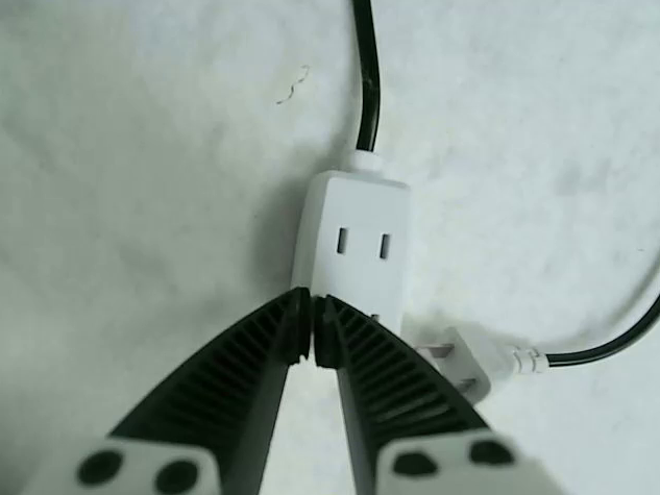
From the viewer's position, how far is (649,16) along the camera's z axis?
0.194 metres

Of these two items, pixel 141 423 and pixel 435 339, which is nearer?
pixel 141 423

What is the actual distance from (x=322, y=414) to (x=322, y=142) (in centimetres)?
9.8

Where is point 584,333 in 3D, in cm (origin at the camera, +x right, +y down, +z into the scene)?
(11.0, 3.7, 20.7)

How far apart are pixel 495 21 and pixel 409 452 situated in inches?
6.24

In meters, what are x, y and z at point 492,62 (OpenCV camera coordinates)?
(0.060, -0.069, 0.177)

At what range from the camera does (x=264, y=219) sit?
0.160 m

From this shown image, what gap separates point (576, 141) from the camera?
192 millimetres

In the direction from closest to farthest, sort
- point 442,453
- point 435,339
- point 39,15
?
point 442,453
point 39,15
point 435,339

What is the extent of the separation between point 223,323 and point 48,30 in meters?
0.101

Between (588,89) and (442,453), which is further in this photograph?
(588,89)

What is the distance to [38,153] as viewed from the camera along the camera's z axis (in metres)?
0.134

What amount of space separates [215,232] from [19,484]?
0.099 meters

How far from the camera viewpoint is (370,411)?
92 mm

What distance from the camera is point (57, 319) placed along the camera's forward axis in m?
0.144

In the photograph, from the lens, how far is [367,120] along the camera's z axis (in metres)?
0.160

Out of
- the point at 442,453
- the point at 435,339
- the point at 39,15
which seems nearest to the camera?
the point at 442,453

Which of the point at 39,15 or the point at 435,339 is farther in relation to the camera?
the point at 435,339

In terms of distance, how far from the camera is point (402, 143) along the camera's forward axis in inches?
6.74

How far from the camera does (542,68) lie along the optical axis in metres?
0.183

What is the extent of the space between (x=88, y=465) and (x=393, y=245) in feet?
0.347

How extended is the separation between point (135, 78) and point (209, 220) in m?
0.047

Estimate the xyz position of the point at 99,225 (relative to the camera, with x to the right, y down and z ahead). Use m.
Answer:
(-0.070, -0.007, 0.144)
